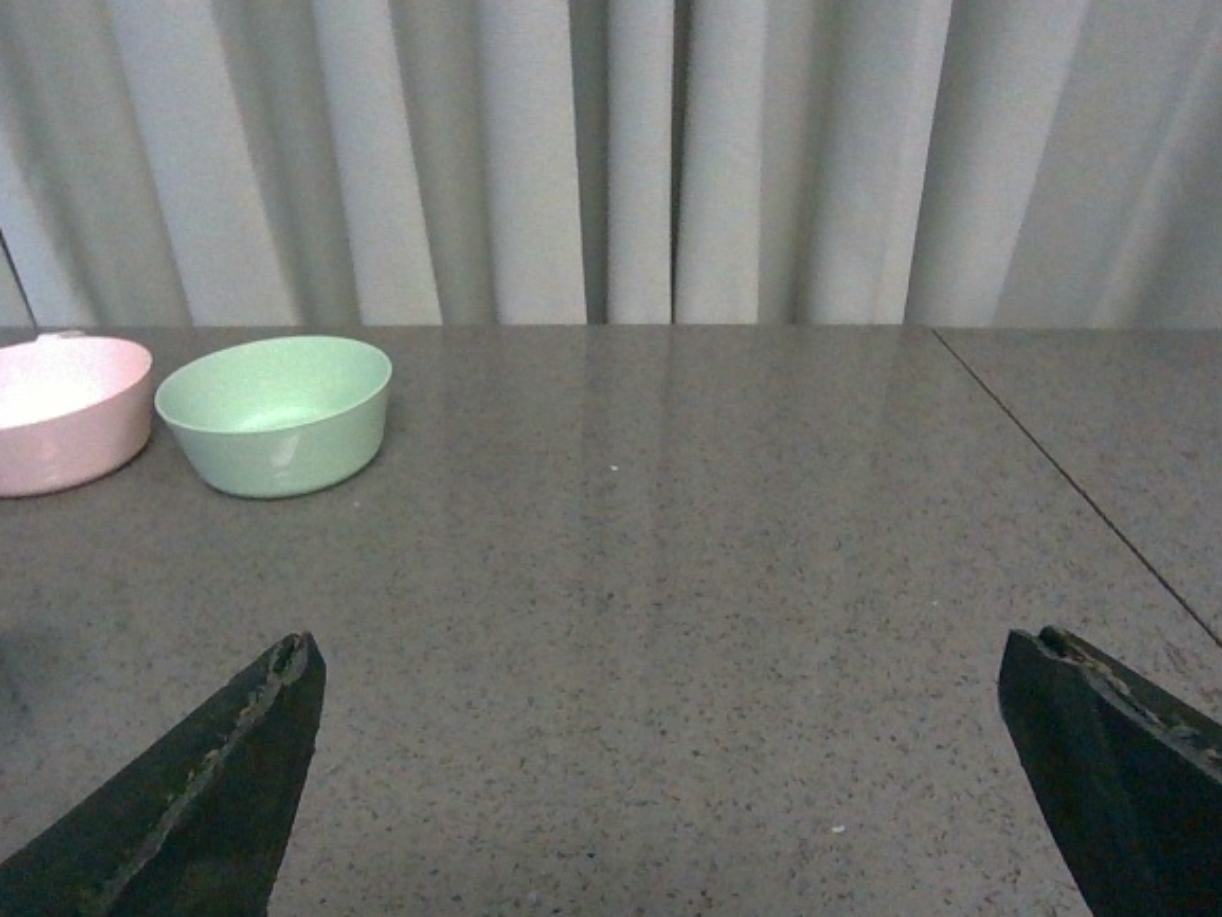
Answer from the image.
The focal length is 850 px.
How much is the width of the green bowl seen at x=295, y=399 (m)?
0.108
